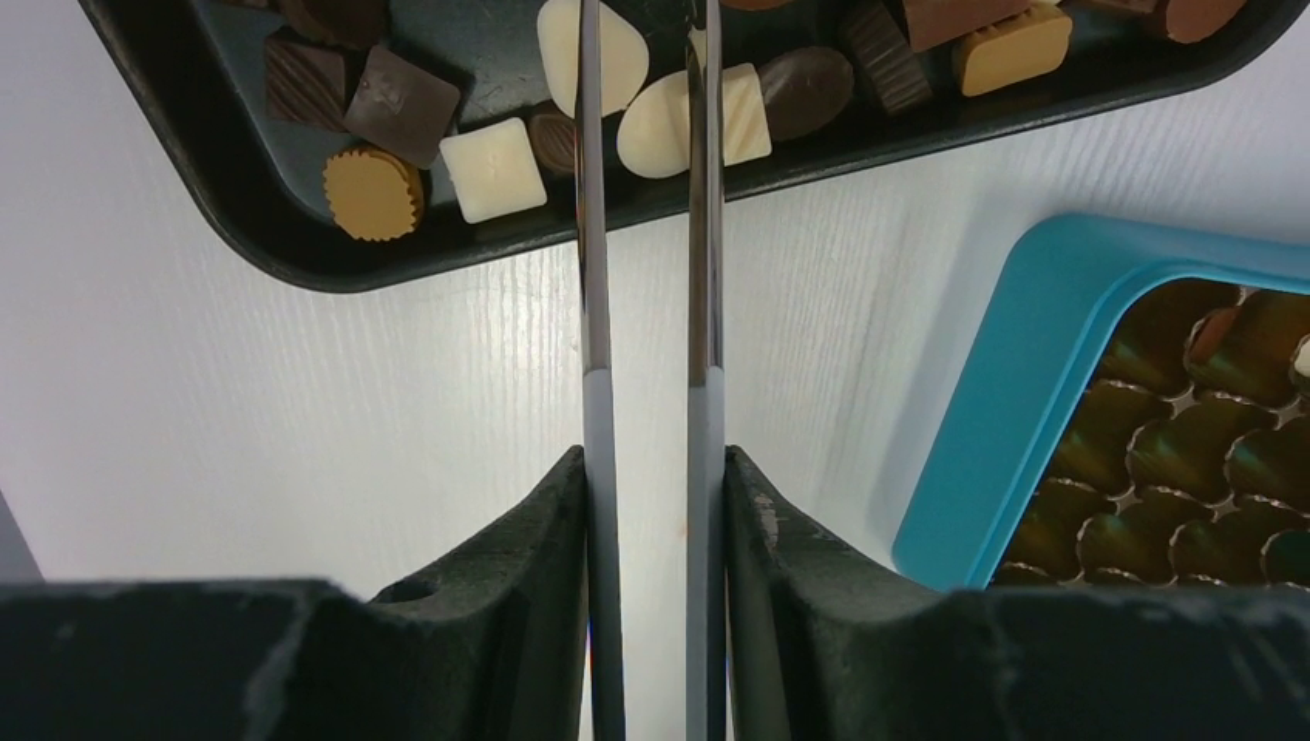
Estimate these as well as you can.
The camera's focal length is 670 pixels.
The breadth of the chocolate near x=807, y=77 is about 3 centimetres.
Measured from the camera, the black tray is 19 centimetres away.
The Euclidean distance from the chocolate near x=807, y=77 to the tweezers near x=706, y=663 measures 17 centimetres.
